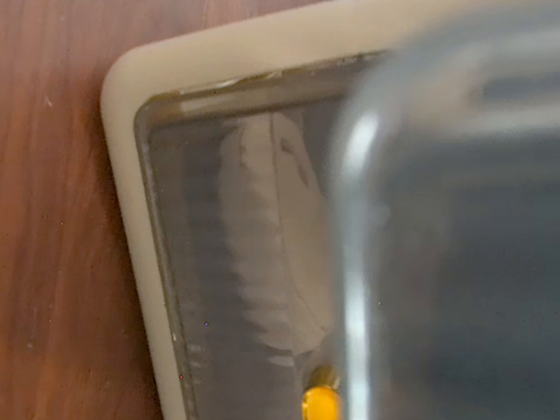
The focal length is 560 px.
Kindly provide the distance between the spot at pixel (104, 169) and the spot at pixel (202, 163). Answer in cm. Round it. Around 3 cm.
does the camera sit more than 20 cm from the spot at pixel (356, 28)
(yes/no) No
what depth is the spot at pixel (104, 169) at
Answer in cm. Round it. The spot at pixel (104, 169) sits about 15 cm away.
Tell which is farther away: the spot at pixel (359, 54) or the spot at pixel (153, 187). The spot at pixel (153, 187) is the farther one.
Give me the range from the camera to the spot at pixel (95, 229). Answer in cm. Round it. Approximately 14 cm.
In three-dimensional space, how far apart are the spot at pixel (95, 229) and the spot at pixel (356, 28) (cm)? Round it. The distance is about 8 cm.
Tell me the distance between the camera and the spot at pixel (202, 163). Answer in cm. Round it. About 14 cm.
